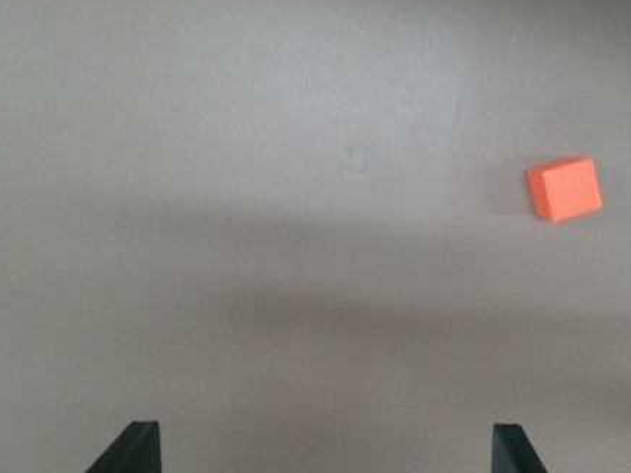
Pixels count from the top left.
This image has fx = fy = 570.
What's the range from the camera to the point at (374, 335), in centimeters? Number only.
59.0
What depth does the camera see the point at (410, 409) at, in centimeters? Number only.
60.1
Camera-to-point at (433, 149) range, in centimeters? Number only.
55.7
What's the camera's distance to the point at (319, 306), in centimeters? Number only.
58.8
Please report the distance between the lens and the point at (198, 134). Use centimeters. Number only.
56.4
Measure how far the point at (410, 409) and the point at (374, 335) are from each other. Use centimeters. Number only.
9.2
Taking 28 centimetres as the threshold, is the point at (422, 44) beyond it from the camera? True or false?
true
